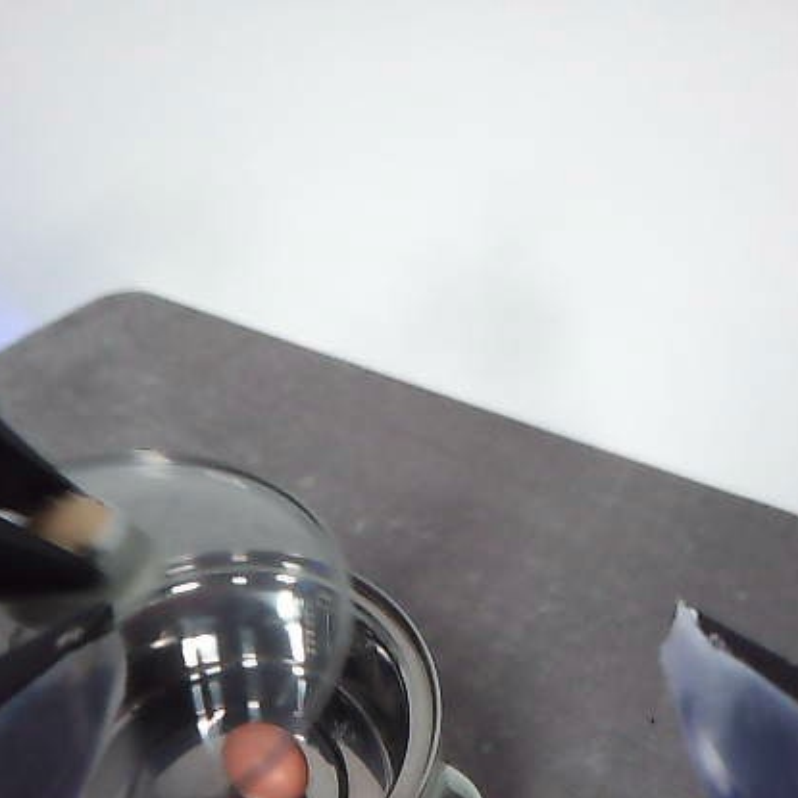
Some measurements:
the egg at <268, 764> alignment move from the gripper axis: 7.6 cm left, 28.8 cm down
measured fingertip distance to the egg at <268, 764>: 42.6 cm
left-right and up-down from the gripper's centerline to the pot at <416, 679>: 1.2 cm right, 22.2 cm down
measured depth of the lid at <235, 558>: 54.7 cm
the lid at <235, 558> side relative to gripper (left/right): left
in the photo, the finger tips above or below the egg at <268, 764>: above
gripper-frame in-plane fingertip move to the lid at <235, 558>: 10.0 cm left, 18.4 cm down
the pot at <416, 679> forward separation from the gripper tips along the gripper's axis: 29.7 cm
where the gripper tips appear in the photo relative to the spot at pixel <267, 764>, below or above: above
